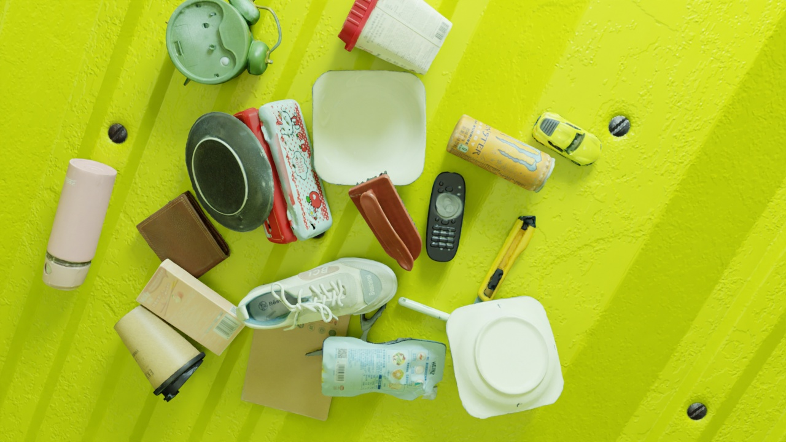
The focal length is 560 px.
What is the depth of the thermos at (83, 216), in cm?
86.2
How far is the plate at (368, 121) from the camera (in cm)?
81.5
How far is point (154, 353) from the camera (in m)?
0.836
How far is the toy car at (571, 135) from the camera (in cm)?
80.2
